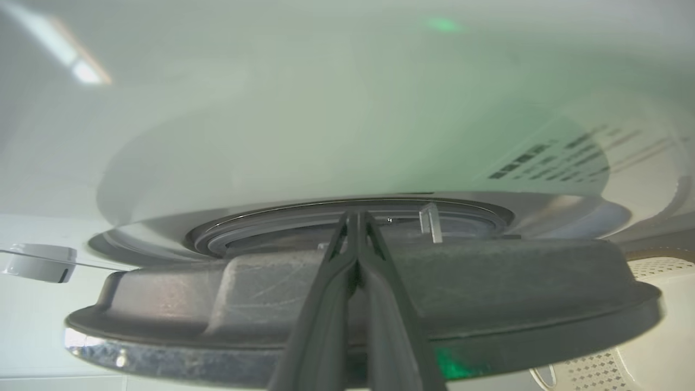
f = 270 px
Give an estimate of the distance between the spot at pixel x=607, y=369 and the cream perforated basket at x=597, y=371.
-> 16 millimeters
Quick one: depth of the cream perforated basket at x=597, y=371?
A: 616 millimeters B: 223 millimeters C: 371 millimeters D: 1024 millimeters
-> C
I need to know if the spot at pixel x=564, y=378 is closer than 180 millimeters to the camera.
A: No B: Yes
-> A
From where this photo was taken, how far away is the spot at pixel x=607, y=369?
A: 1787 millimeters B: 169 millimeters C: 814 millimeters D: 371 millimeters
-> D
